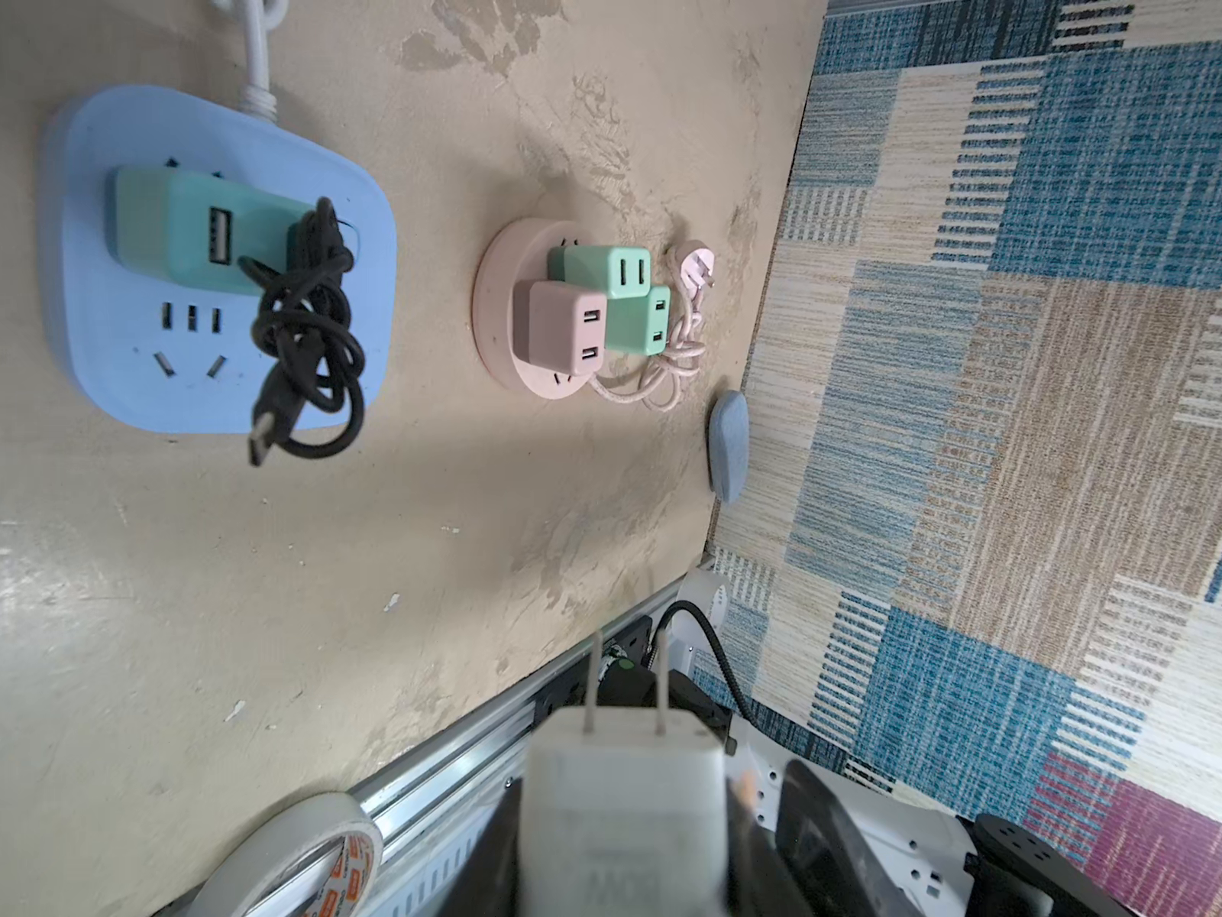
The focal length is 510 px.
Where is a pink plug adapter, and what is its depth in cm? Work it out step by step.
Position in the image: (559, 313)
Edge pixels: (512, 324), (605, 332)
Size in the image = sqrt((605 - 512)**2 + (332 - 324)**2) = 93 px
Actual size ~ 5.3 cm
Depth = focal length * actual size / size in the image = 510 * 5.3 / 93 = 29.1 cm
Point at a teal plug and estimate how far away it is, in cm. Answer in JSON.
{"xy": [192, 221], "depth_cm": 14.5}
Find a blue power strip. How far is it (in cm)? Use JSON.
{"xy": [152, 345], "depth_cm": 16.7}
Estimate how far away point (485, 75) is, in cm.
26.2
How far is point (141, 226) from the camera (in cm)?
14.5
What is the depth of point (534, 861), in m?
0.070
